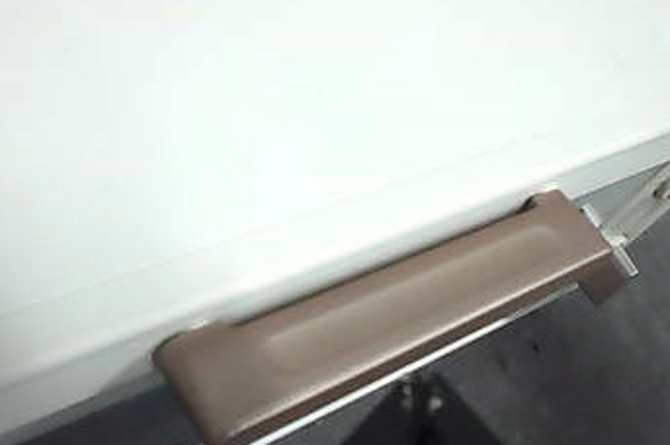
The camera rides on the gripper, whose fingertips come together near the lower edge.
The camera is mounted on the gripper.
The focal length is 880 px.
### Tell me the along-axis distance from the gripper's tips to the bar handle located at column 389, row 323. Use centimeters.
9.4

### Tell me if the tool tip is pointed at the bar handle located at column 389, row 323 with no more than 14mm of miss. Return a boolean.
False

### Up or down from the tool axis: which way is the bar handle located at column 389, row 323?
down

